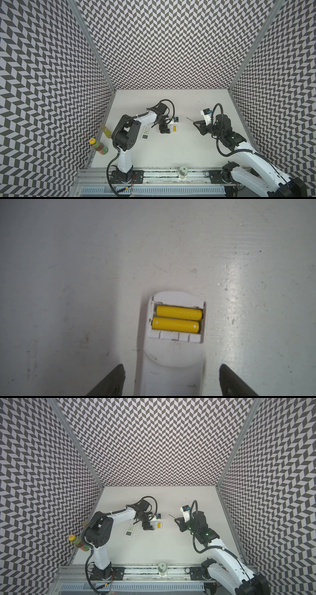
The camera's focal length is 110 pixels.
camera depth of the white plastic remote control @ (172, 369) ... 3.9 inches
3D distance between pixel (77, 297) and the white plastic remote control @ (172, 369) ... 4.7 inches
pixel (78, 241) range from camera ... 4.7 inches
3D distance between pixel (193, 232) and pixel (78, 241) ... 4.9 inches
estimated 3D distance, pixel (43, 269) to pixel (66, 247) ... 1.3 inches
